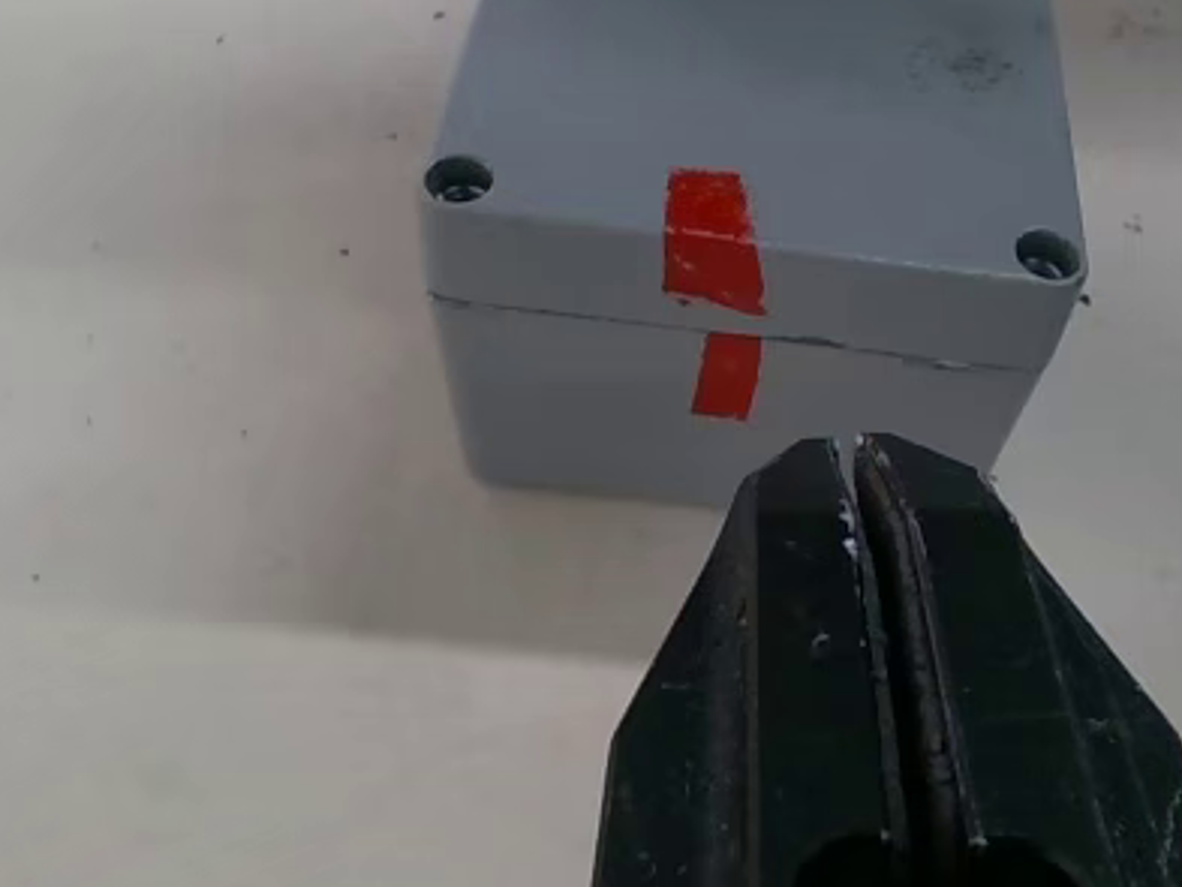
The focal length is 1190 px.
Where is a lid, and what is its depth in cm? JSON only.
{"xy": [765, 79], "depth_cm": 14.8}
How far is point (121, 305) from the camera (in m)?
0.18
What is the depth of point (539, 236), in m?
0.13
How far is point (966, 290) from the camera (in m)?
0.13
